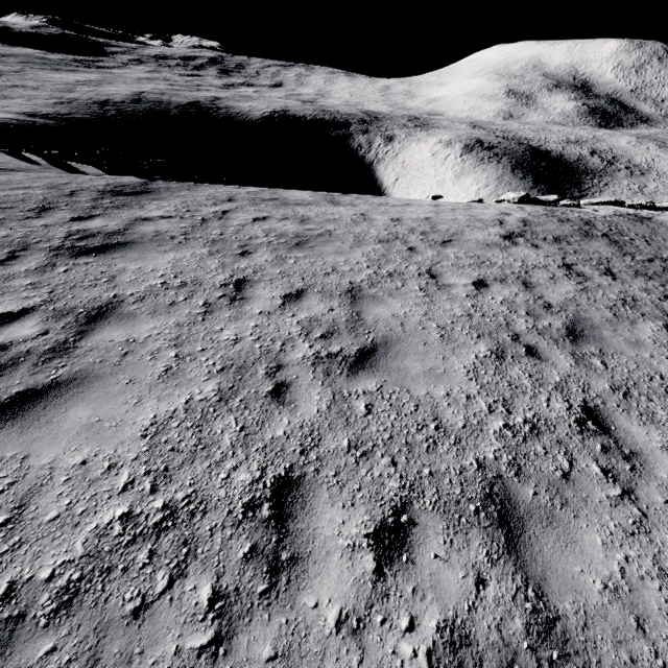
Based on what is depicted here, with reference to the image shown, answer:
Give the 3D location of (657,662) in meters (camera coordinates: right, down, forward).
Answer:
(2.37, 2.41, 2.45)

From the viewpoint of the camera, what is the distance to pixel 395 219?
10.3 meters

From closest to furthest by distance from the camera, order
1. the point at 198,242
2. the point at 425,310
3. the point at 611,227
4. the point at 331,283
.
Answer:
1. the point at 425,310
2. the point at 331,283
3. the point at 198,242
4. the point at 611,227

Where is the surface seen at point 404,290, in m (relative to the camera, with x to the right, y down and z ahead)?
(1.40, -0.86, 6.66)

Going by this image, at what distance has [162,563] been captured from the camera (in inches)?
103

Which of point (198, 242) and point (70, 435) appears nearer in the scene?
point (70, 435)

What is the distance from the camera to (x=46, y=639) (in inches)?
87.1

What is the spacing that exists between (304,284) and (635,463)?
5.39 meters

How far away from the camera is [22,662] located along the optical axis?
2.12 m

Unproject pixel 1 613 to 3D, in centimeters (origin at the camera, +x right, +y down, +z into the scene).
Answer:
(-228, 192, 229)

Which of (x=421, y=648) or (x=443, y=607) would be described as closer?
(x=421, y=648)

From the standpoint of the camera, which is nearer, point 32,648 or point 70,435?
point 32,648

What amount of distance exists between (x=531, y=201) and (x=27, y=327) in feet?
66.5

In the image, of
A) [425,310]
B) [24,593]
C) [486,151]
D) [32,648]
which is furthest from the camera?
[486,151]

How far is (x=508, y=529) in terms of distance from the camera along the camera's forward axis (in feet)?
10.2

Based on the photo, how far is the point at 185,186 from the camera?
36.4 feet

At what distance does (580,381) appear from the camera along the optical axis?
16.2ft

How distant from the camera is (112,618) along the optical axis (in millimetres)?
2328

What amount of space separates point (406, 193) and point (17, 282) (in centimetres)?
7733

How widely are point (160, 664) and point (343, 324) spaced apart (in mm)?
4253

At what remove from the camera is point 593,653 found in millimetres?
2453

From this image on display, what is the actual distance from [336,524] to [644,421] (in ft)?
14.4

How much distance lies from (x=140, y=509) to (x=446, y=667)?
2650 millimetres
